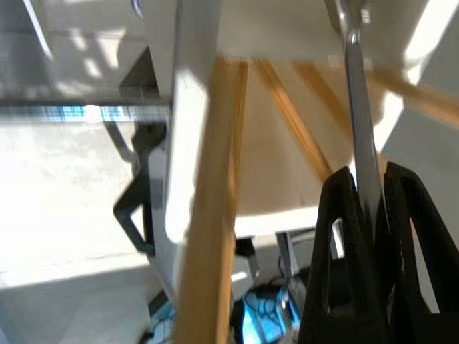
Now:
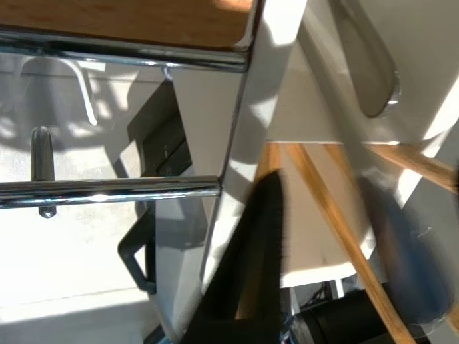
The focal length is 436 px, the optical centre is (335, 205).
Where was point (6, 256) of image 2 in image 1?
[5, 220]
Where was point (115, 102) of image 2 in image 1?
[104, 60]
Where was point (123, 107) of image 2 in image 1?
[113, 65]
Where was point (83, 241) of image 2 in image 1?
[81, 205]
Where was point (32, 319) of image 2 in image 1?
[36, 283]
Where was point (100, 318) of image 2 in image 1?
[104, 282]
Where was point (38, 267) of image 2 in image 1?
[38, 231]
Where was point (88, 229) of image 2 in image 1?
[86, 192]
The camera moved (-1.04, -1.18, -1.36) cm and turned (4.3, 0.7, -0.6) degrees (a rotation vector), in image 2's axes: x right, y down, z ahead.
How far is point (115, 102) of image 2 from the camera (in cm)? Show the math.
Same point in image 1: (104, 60)
Lens distortion: small
Corrected for the turn = (104, 60) rotated by (-4.3, -0.7, 0.6) degrees = (104, 92)
Shift in x = 104 - 115 = -11 px
Pixels from centre = 104 - 335 = -231 px
Depth = (focal length * move right - pixels from centre * move ahead) / shift = (436 * (-1.04) - (-231) * (-1.36)) / (-11) = (-453.44 - 314.16) / (-11) = -767.6 / (-11) = 69.8 cm
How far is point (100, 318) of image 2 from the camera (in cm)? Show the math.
Same point in image 1: (104, 282)
Lens distortion: small
Corrected for the turn = (104, 282) rotated by (-4.3, -0.7, 0.6) degrees = (92, 314)
Shift in x = 92 - 100 = -8 px, too small to triangulate
Depth by eye ~ 105.5 cm
